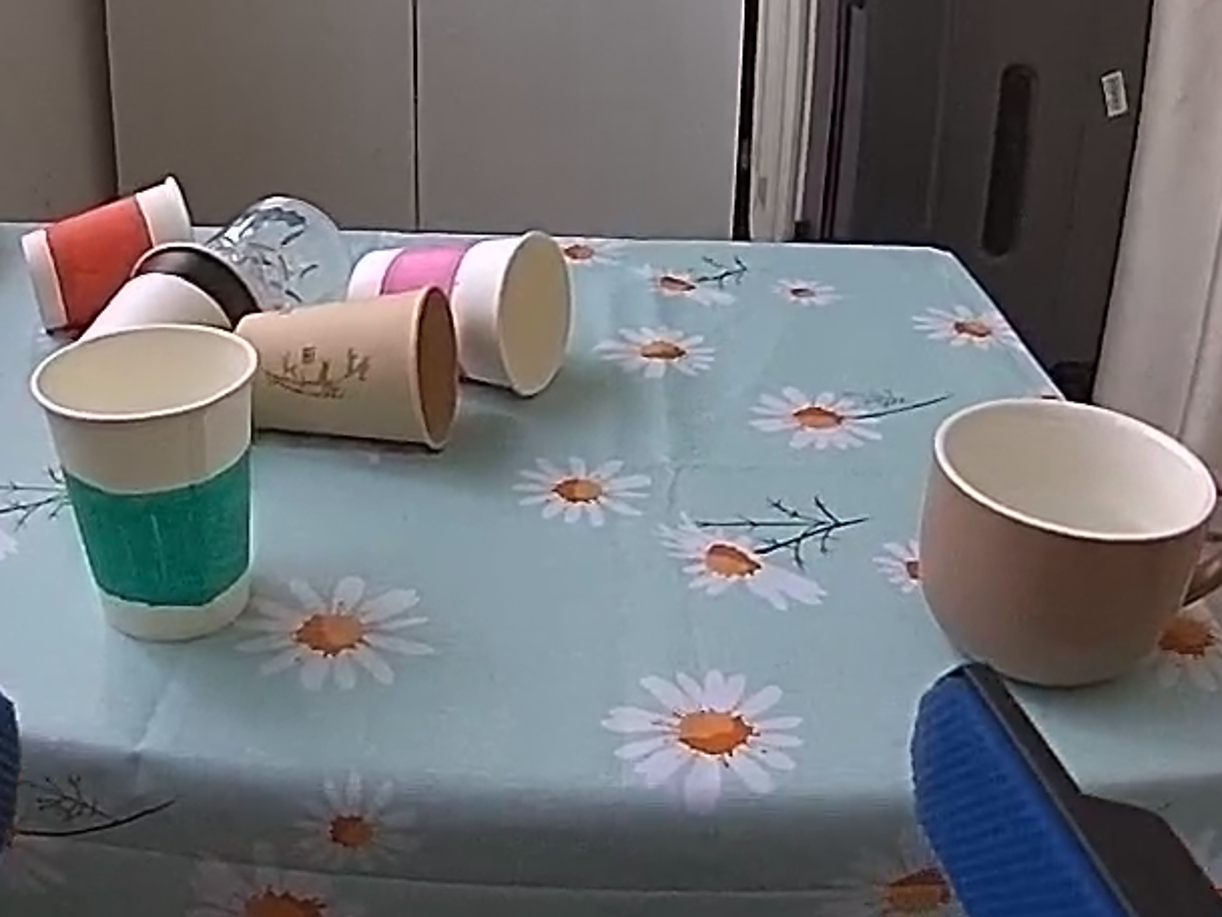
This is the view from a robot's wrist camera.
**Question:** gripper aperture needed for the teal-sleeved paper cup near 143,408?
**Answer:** approx. 0.060m

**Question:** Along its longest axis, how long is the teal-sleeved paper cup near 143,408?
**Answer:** approx. 0.107m

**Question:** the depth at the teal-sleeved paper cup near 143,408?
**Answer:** approx. 0.403m

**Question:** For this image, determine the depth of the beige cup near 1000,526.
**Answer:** approx. 0.345m

